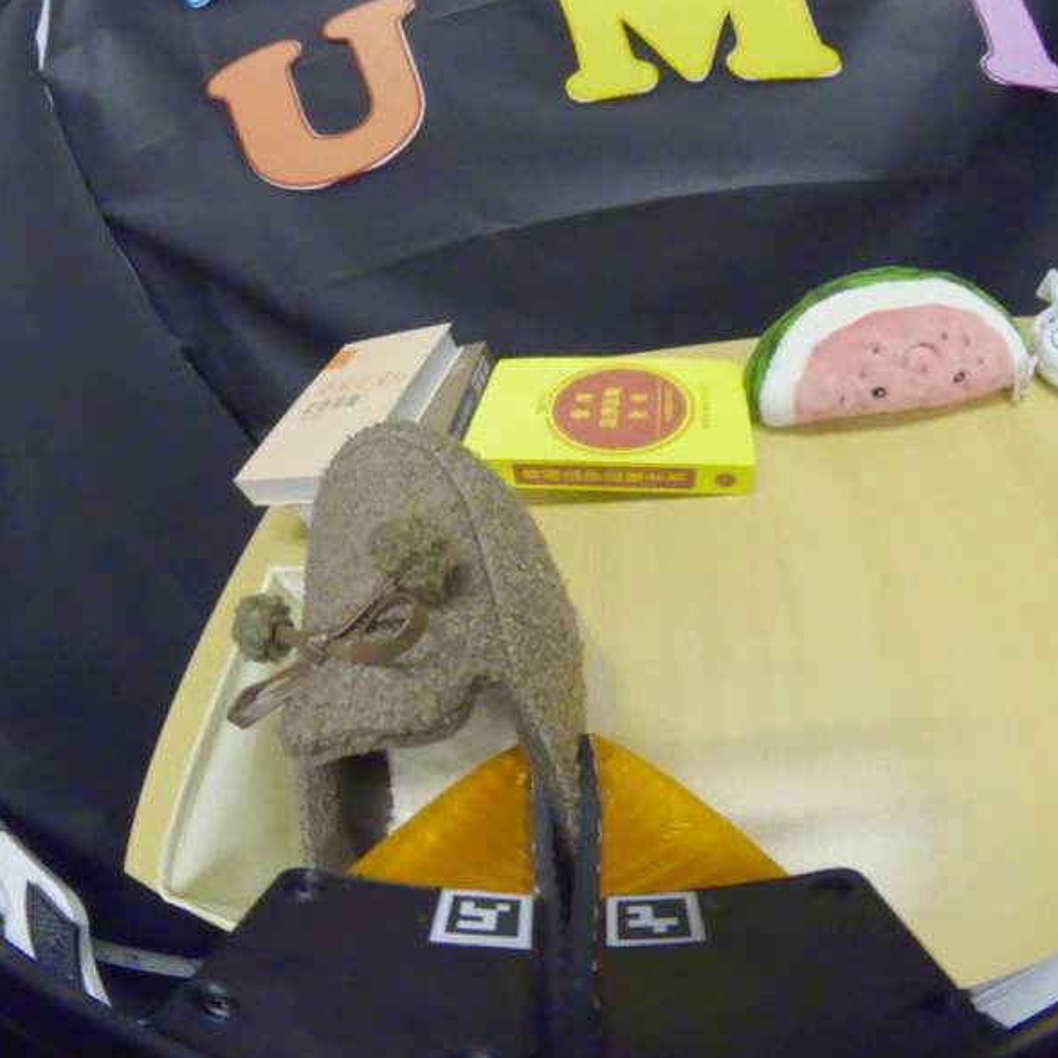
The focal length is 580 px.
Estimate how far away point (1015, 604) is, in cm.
34.9
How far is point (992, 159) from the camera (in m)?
0.545
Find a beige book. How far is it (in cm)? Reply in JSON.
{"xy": [343, 410], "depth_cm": 56.1}
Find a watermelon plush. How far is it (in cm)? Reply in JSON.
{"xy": [889, 350], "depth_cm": 47.2}
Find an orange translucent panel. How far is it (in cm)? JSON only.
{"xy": [673, 842], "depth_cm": 8.7}
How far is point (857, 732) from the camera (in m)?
0.320
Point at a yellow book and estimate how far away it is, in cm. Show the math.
Position in the image: (619, 428)
Opposite edges: (469, 425), (748, 425)
Size in pixels = 748 - 469 = 279 px
Physical size: about 25.8 cm
Depth = focal length * physical size / size in pixels = 580 * 25.8 / 279 = 53.6 cm
